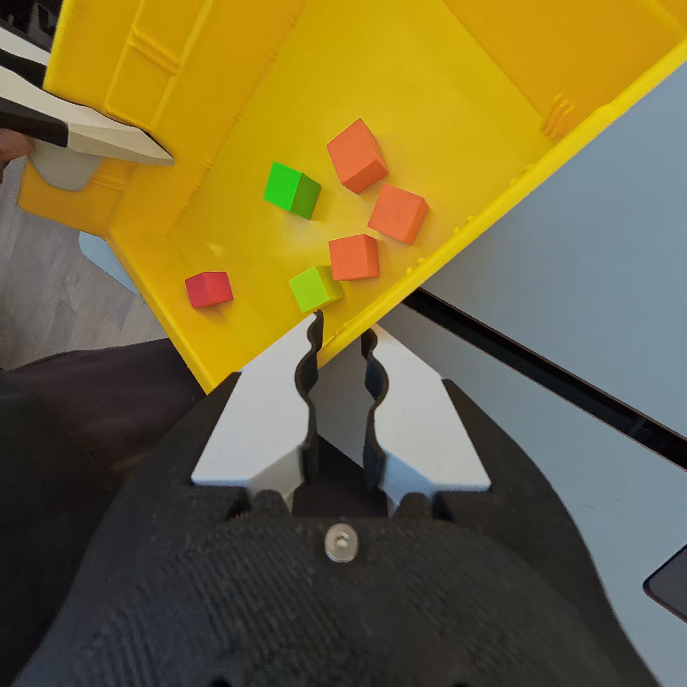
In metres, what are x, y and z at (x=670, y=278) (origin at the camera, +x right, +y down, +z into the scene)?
(0.232, -0.046, 0.205)

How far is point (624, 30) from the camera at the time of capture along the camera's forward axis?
10.2 centimetres

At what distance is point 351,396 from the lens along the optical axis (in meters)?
0.288

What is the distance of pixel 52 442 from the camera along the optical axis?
7.99 inches

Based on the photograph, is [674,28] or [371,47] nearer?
[674,28]

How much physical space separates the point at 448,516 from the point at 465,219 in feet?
0.550

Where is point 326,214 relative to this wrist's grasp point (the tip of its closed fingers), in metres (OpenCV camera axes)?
(-0.013, -0.080, 0.059)

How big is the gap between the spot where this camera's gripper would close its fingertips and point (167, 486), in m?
0.108

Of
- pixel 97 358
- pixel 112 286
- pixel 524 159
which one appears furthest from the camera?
pixel 112 286

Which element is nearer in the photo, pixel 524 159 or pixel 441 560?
pixel 441 560

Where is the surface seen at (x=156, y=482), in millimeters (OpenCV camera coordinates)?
(-41, 30, 63)

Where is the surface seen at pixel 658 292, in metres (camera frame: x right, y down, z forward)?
(0.227, -0.037, 0.207)

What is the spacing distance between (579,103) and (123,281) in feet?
1.516

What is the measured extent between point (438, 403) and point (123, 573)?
0.077 metres

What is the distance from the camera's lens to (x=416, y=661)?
0.038 metres

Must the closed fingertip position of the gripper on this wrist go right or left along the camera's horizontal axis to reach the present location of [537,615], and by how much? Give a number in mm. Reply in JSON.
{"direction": "right", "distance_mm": 28}

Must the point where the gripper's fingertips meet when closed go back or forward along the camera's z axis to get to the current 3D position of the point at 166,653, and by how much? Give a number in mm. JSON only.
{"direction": "back", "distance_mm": 114}

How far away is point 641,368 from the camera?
213 mm

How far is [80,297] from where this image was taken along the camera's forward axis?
1.579 m

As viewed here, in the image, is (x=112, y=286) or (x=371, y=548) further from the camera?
(x=112, y=286)

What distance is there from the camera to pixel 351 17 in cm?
17.9

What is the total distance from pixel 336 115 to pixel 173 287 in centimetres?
18.7

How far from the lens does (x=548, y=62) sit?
0.132 meters

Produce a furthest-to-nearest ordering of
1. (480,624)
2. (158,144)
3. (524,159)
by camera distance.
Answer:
(158,144) > (524,159) > (480,624)

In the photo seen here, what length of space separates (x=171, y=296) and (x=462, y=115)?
0.808 ft

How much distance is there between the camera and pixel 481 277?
0.797 ft

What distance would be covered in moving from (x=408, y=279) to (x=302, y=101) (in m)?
0.173
